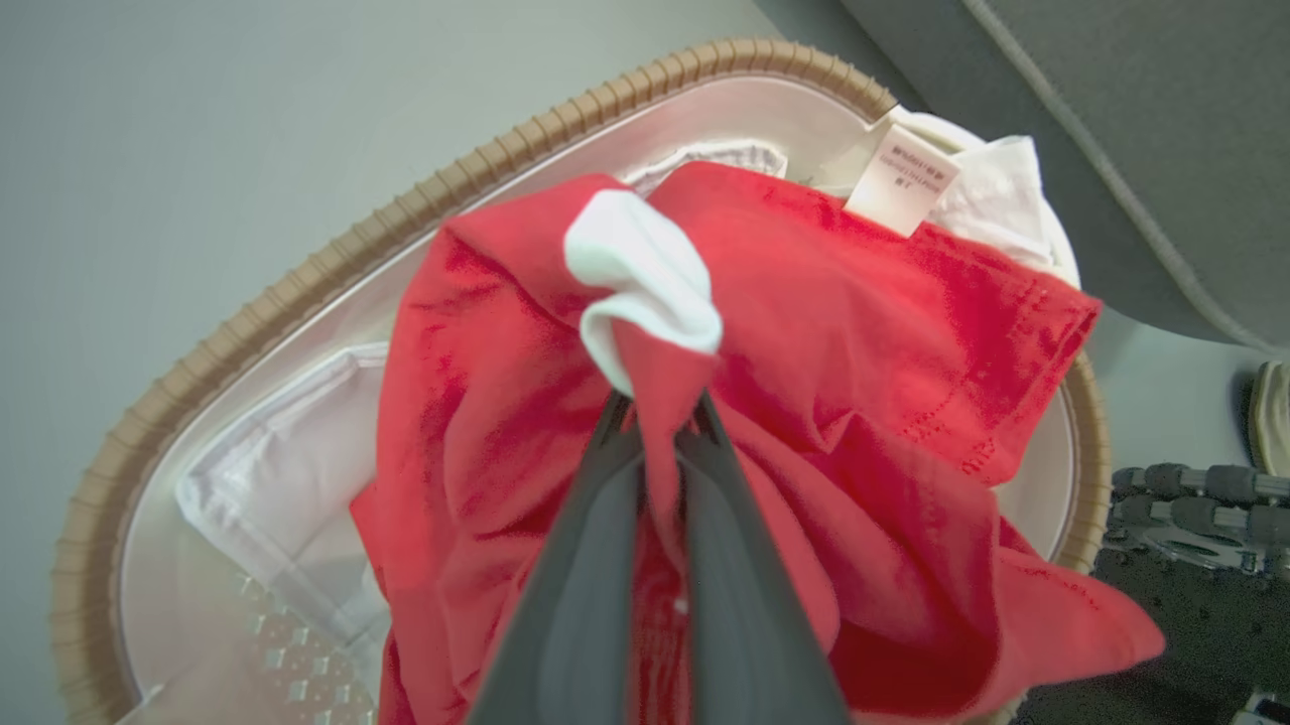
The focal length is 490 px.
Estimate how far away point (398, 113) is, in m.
0.292
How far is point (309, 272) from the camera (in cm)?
12.0
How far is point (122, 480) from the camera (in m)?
0.108
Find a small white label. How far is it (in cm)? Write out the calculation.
Pixel: (911, 169)
Opposite edges: (869, 165), (935, 203)
Apparent span = sqrt((935 - 869)^2 + (203 - 165)^2) = 76 px
Physical span ≈ 2.6 cm
Distance = focal length * physical span / apparent span = 490 * 2.6 / 76 = 16.8 cm
